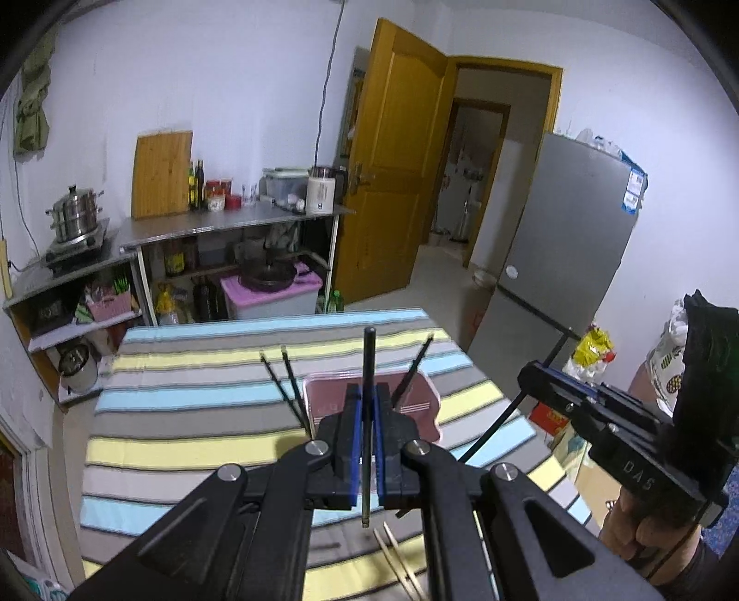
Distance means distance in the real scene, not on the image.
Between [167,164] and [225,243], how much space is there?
0.570 meters

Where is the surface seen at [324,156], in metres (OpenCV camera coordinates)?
(-0.270, -1.045, 1.630)

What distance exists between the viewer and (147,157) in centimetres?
91.6

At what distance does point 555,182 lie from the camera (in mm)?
869

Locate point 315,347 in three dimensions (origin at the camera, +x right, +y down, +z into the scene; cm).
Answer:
(-9.9, 5.9, 56.1)

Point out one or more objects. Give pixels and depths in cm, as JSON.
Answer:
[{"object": "pink-rimmed maroon box", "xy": [416, 402], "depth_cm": 33.8}, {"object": "striped tablecloth", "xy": [185, 416], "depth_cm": 35.1}, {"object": "grey fridge", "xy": [564, 240], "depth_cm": 92.0}, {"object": "open wooden door", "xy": [388, 185], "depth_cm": 166.4}, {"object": "steel counter", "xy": [222, 222], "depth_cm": 108.3}, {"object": "black chopstick", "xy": [368, 356], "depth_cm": 11.3}]

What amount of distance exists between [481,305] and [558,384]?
2.479 m

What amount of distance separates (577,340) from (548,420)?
1.824 feet

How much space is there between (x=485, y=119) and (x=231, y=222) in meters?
3.113

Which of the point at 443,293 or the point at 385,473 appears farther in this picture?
the point at 443,293

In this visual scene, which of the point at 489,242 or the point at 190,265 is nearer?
the point at 190,265

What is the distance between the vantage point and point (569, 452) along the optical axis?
2.484 feet

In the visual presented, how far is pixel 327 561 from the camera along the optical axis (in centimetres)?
23.7

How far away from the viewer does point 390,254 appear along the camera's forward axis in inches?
80.30

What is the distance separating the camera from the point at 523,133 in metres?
2.071

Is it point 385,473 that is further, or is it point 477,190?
point 477,190

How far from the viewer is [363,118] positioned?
4.198 feet

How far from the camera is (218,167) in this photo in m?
1.234
